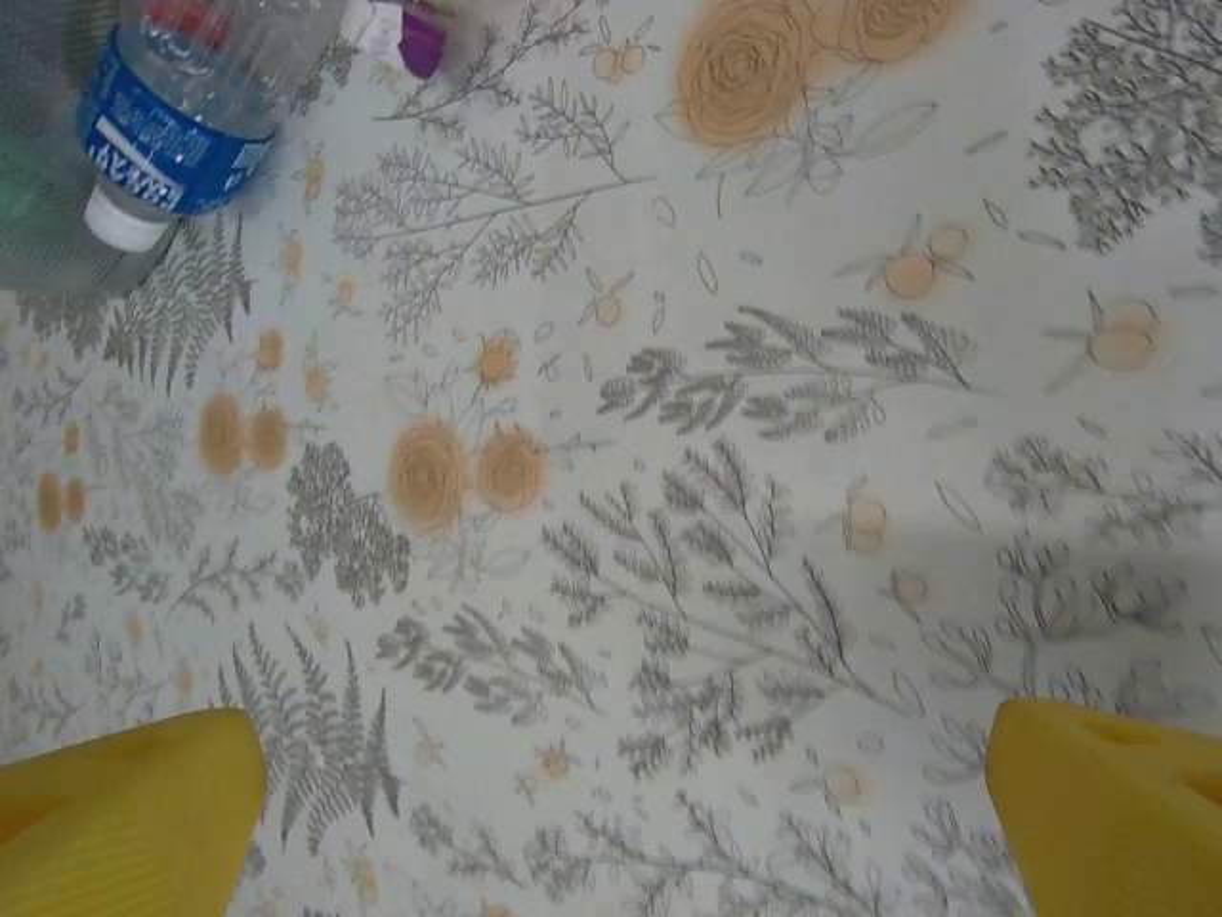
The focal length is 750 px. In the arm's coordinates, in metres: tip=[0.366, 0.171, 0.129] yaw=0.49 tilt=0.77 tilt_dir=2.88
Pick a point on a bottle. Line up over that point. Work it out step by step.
Bottle: at (197, 77)
Spot straight below the gripper: (880, 618)
Error right in the picture ≈ -0.238 m
Error up in the picture ≈ 0.198 m
Picture right, in the arm's axes = (cos(yaw), sin(yaw)) = (cos(0.49), sin(0.49)) = (0.882, 0.471)
Picture up, in the arm's axes = (-sin(yaw), cos(yaw)) = (-0.471, 0.882)
Move = error right · picture right + error up · picture up = -0.238 · (0.882, 0.471) + 0.198 · (-0.471, 0.882) = (-0.303, 0.063) m
Target = tip + move = (0.366, 0.171) + (-0.303, 0.063) = (0.063, 0.234) m
Length of the move = √((-0.303)² + 0.063²) = 0.309 m
Lined up to begin with (within 0.02 m)? 0.309 ≥ 0.02, so no
